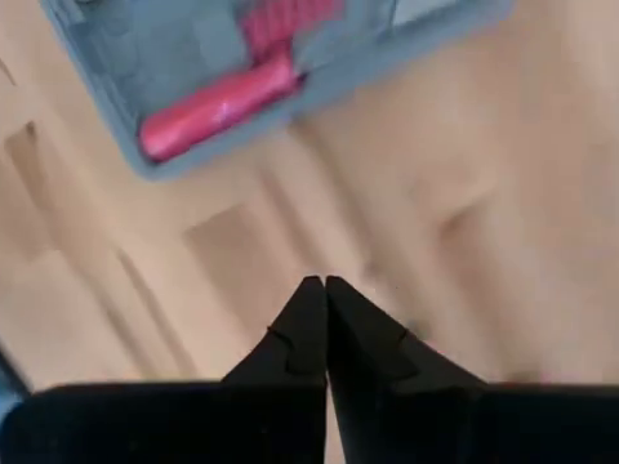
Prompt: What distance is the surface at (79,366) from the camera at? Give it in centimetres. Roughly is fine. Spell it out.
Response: Thirty centimetres

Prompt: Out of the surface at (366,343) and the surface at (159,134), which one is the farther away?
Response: The surface at (159,134)

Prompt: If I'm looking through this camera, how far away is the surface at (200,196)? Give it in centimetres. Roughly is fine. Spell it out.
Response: Twenty-five centimetres

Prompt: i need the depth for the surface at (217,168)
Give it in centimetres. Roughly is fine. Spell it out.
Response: Twenty-four centimetres

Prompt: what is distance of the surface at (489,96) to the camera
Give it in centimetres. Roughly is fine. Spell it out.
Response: Twenty-one centimetres

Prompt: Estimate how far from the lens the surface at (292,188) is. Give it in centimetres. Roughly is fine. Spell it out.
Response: Twenty-four centimetres

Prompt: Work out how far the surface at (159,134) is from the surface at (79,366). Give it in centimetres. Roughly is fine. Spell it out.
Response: Twenty centimetres

